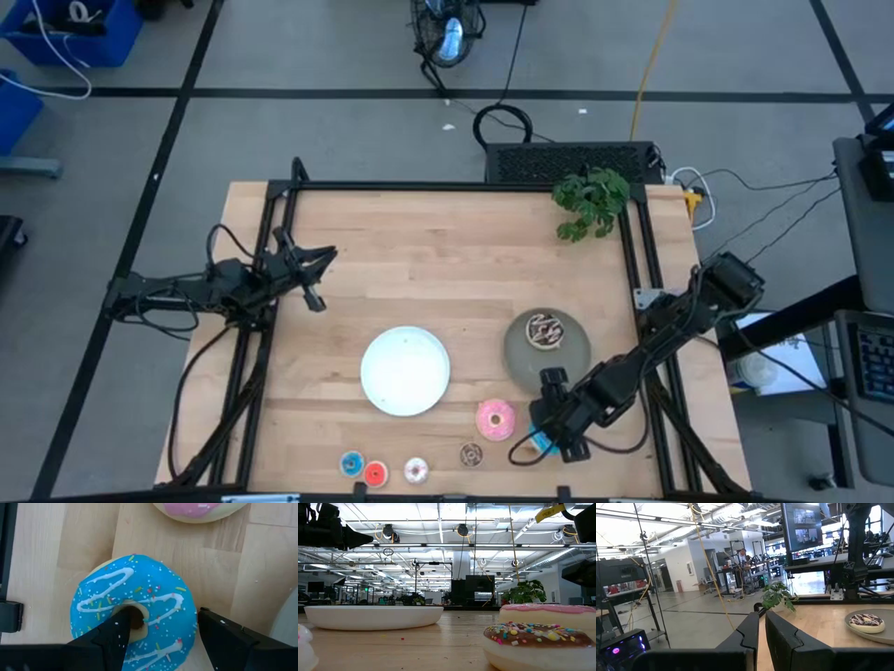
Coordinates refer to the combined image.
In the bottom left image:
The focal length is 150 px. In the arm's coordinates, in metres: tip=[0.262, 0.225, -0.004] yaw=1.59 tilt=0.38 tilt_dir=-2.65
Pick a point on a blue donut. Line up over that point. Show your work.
Blue donut: at (153, 591)
Where the gripper would land: (164, 613)
Offset right in the picture ≈ -0.004 m
Offset up in the picture ≈ 0.017 m
Picture right, in the arm's axes = (cos(yaw), sin(yaw)) = (cos(1.59), sin(1.59)) = (-0.019, 1.000)
Picture up, in the arm's axes = (-sin(yaw), cos(yaw)) = (-1.000, -0.019)
Move = offset right · picture right + offset up · picture up = -0.004 · (-0.019, 1.000) + 0.017 · (-1.000, -0.019) = (-0.017, -0.004) m
New position = tip + move = (0.262, 0.225) + (-0.017, -0.004) = (0.245, 0.221) m
Distance to move = √((-0.017)² + (-0.004)²) = 0.017 m
Lined up already (within 0.02 m)? 0.017 < 0.02, so yes
